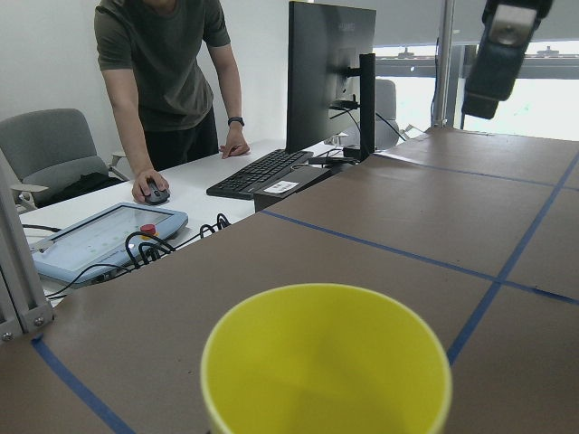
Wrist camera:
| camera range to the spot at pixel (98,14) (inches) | 44.9 |
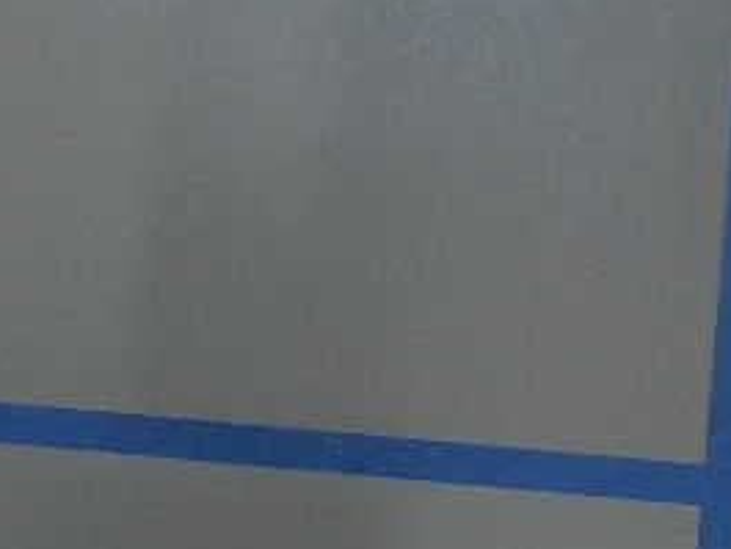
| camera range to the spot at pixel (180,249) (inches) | 12.7 |
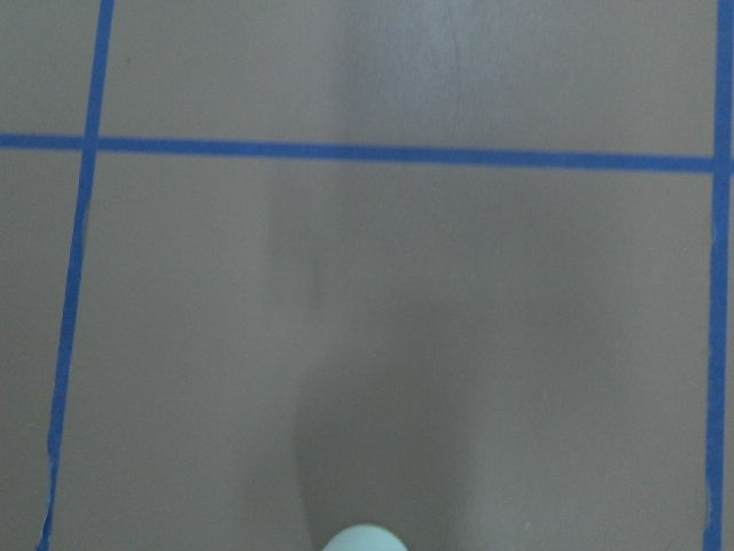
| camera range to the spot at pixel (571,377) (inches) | 12.7 |
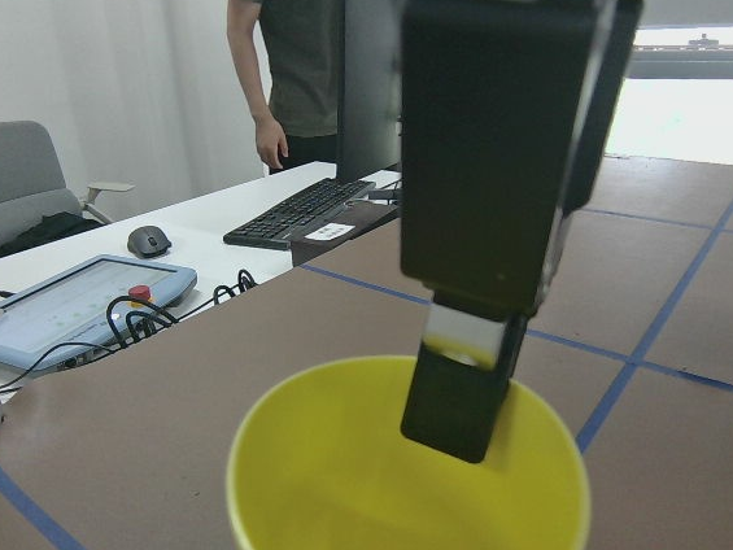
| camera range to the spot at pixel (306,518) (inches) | 5.2 |
